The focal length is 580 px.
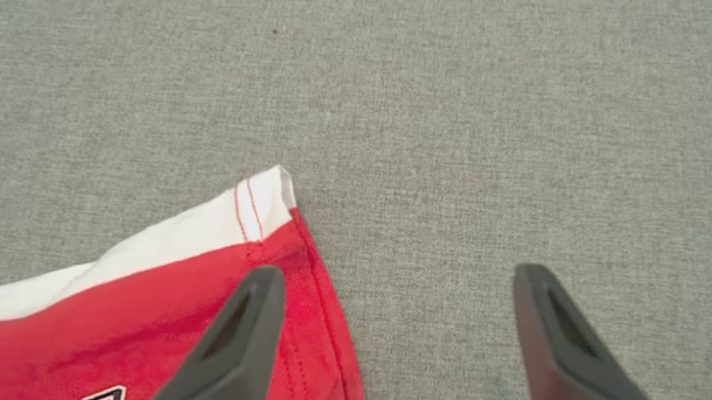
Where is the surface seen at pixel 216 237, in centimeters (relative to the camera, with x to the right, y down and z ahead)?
(-4.6, 1.3, 19.3)

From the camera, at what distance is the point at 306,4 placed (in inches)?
10.20

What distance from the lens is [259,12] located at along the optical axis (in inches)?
10.15

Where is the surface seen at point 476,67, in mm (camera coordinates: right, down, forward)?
(50, -55, 240)

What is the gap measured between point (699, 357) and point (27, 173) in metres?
0.258

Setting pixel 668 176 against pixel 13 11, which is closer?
pixel 668 176

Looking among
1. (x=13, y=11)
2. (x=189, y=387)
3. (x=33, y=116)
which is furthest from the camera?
(x=13, y=11)

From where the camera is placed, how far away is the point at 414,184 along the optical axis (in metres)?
0.218

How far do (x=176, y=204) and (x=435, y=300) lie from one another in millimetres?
103

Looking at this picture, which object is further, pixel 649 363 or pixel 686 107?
pixel 686 107

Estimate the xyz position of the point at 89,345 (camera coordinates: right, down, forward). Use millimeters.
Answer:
(-88, 49, 190)

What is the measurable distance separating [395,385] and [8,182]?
0.169 m

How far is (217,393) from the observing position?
78mm

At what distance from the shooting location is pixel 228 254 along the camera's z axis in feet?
0.622

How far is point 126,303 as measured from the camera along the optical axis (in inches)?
7.52

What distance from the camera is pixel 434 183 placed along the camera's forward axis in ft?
0.714

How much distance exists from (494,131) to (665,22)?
9.6 cm

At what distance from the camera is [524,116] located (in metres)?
0.228

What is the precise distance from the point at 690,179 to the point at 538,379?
16.5 cm

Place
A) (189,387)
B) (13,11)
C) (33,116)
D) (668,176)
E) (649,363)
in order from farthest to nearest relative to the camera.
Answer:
(13,11), (33,116), (668,176), (649,363), (189,387)

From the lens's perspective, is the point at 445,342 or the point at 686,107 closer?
the point at 445,342

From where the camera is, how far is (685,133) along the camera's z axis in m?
0.223

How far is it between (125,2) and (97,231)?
111 millimetres
